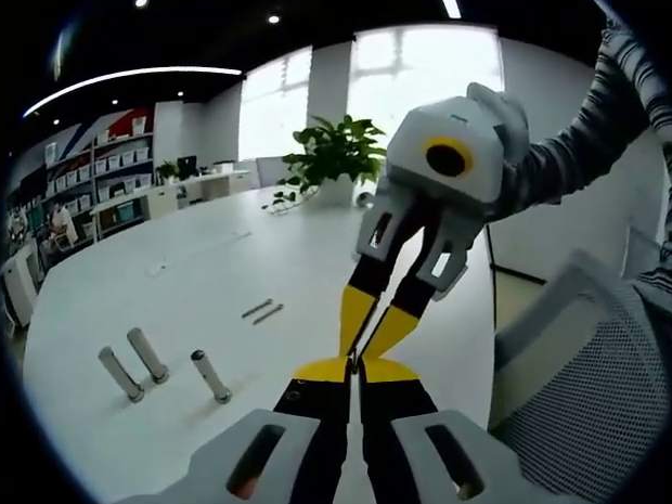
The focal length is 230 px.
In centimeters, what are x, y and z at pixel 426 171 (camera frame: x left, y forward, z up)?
(-5.3, 12.3, 4.8)

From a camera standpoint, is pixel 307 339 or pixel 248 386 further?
pixel 307 339

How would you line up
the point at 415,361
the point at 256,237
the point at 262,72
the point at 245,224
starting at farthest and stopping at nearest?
the point at 262,72, the point at 245,224, the point at 256,237, the point at 415,361

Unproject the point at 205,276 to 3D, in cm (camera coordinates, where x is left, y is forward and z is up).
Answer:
(24.4, 37.7, -4.5)

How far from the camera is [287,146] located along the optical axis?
3.227 metres

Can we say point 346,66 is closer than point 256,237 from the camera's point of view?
No

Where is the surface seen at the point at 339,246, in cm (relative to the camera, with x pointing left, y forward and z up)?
(-0.9, 51.5, 1.2)

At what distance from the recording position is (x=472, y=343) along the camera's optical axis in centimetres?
23.9

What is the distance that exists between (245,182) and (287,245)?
9.897ft

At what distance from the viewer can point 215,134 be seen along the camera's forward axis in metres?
4.156

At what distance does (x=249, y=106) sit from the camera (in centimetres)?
343.6

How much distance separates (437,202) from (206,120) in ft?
19.801

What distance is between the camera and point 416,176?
0.134 m

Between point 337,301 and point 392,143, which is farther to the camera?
point 337,301

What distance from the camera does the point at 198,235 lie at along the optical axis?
57.3cm

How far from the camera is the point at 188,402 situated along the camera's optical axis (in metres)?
0.155

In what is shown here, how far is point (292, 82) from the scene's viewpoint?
111.66 inches

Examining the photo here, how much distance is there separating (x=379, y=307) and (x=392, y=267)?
184 mm

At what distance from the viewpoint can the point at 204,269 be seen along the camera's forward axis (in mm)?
402

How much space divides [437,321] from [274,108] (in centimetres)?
394.6

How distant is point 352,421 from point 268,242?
1.451 feet

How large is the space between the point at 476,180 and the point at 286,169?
5.872 ft

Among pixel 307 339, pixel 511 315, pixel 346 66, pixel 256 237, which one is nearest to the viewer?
pixel 307 339
